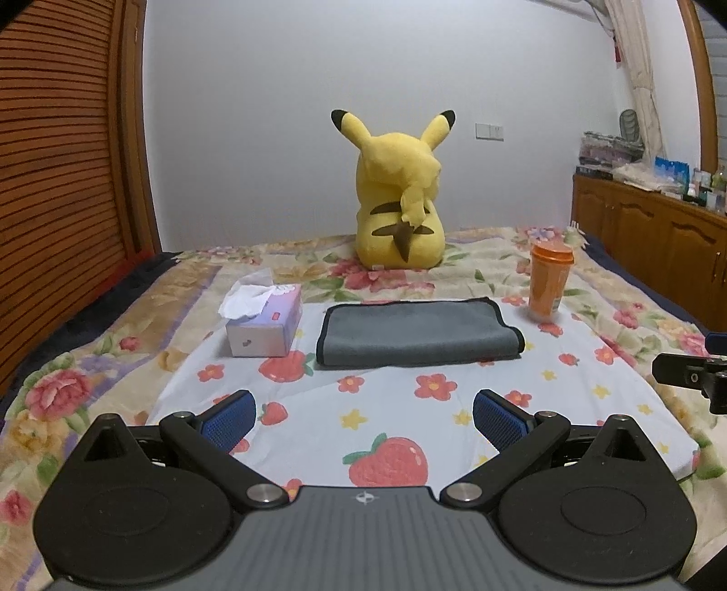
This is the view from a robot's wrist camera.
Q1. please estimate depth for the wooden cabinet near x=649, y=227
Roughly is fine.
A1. About 111 cm

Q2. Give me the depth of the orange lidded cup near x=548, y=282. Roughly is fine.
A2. About 52 cm

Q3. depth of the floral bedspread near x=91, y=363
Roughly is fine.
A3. About 42 cm

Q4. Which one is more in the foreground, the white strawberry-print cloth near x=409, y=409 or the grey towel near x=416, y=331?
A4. The white strawberry-print cloth

